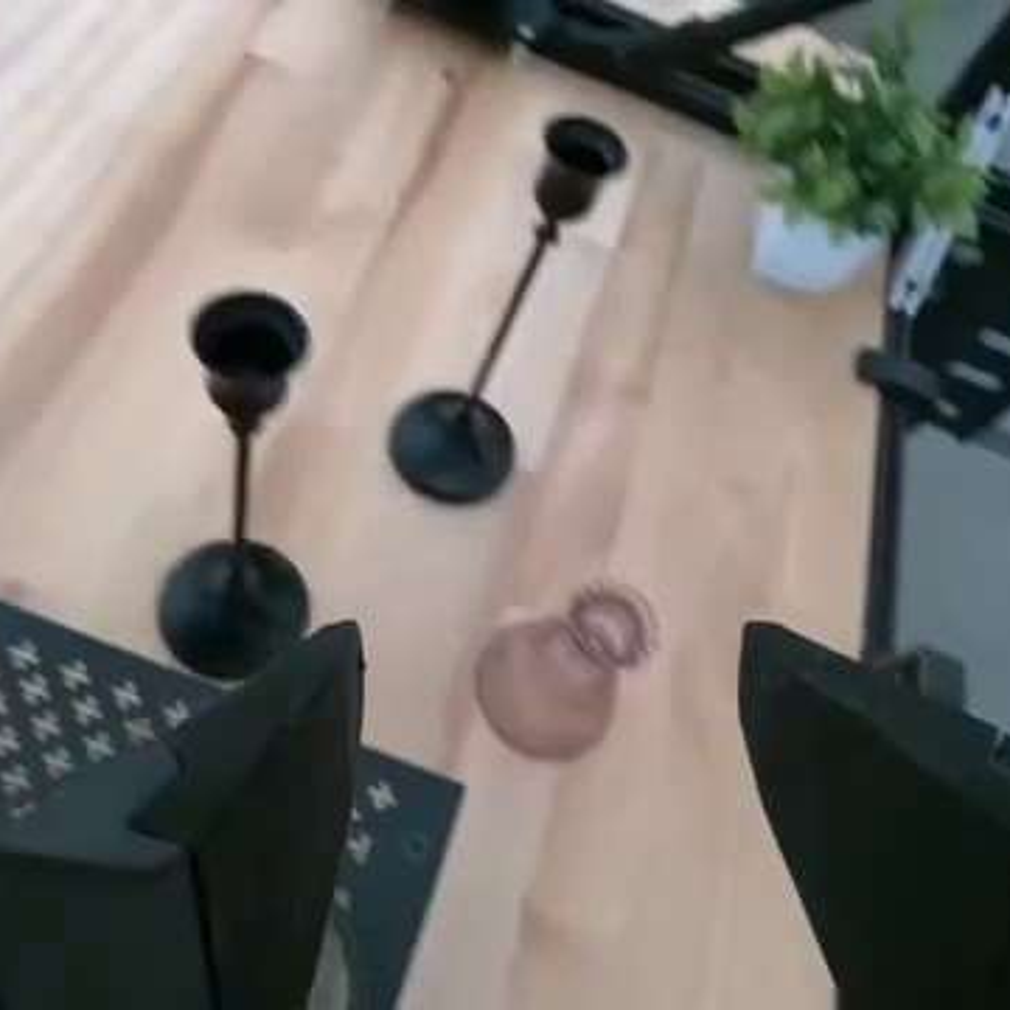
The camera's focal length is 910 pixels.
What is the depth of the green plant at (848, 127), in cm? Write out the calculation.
True size: about 11.0 cm
Endpoints: (819, 57), (891, 228)
Size in the image = sqrt((891 - 819)^2 + (228 - 57)^2) = 186 px
Depth = focal length * true size / size in the image = 910 * 11.0 / 186 = 53.8 cm
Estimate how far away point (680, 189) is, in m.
0.648
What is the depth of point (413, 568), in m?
0.459
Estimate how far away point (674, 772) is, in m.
0.441
